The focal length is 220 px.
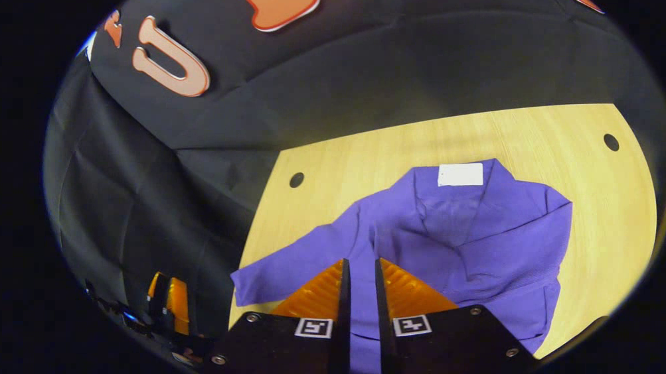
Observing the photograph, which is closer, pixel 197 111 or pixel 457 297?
pixel 457 297

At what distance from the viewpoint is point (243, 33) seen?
0.247m

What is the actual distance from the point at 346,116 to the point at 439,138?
8.92 inches

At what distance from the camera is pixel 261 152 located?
749 mm

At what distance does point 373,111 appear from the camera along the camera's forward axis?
461 millimetres

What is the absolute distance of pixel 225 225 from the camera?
939 mm

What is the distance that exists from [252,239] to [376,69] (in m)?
0.598

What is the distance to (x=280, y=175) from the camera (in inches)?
27.13

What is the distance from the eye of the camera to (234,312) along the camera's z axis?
497 millimetres

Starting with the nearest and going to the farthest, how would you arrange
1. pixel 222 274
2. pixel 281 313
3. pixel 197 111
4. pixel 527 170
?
1. pixel 281 313
2. pixel 527 170
3. pixel 197 111
4. pixel 222 274

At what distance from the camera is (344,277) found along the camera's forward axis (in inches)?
4.77

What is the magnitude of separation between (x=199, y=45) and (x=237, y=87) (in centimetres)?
15.3

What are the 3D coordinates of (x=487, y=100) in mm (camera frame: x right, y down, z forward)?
(329, -209, 340)

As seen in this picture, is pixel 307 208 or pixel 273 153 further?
pixel 273 153

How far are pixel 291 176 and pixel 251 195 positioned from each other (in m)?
0.401

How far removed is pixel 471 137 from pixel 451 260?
29.9 centimetres

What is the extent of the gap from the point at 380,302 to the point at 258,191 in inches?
36.10

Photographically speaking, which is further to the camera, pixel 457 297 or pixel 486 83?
pixel 486 83

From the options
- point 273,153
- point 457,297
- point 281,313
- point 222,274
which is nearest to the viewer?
point 281,313

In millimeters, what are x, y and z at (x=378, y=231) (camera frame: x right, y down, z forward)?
(85, 98, 398)

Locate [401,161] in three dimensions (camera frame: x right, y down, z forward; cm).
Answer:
(15.4, -6.5, 46.5)

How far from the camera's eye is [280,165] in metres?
0.718

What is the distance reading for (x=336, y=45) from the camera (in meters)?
0.275
